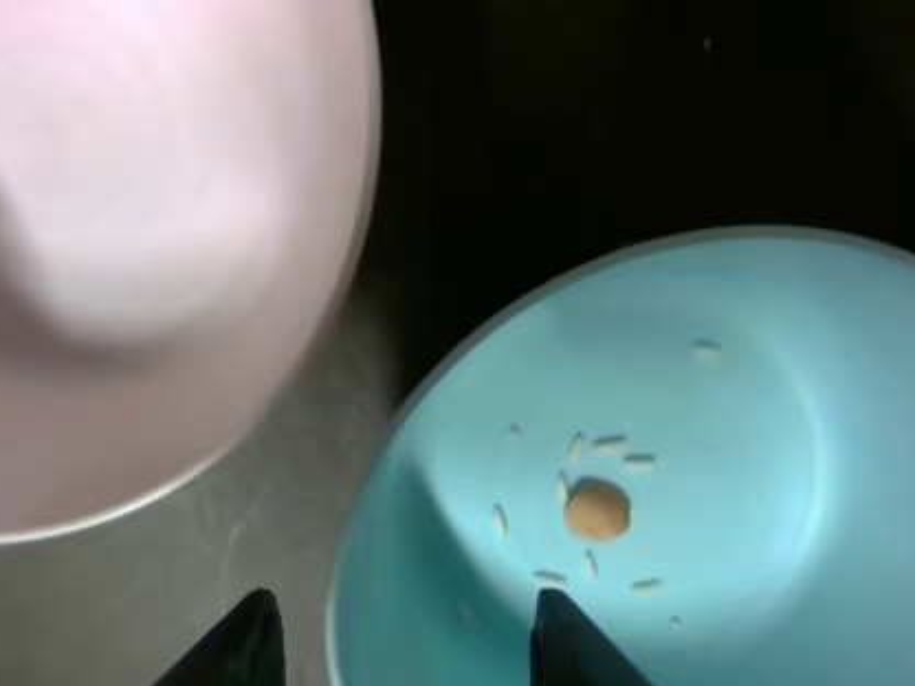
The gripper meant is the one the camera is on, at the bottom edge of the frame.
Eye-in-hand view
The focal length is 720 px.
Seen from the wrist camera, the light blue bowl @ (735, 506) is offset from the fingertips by 0.072 m to the right.
